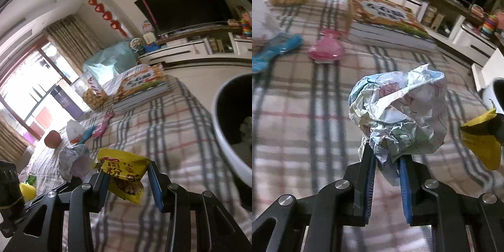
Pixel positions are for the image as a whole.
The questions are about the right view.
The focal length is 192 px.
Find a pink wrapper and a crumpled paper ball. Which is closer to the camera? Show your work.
Pink wrapper: pixel (327, 49), depth ≈ 22.7 cm
Crumpled paper ball: pixel (399, 111), depth ≈ 10.4 cm
Depths: 10.4 < 22.7
Answer: crumpled paper ball
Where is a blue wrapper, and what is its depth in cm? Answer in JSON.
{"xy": [271, 52], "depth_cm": 19.5}
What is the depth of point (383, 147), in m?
0.104
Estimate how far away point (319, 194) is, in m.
0.070
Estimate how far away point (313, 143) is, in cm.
15.4
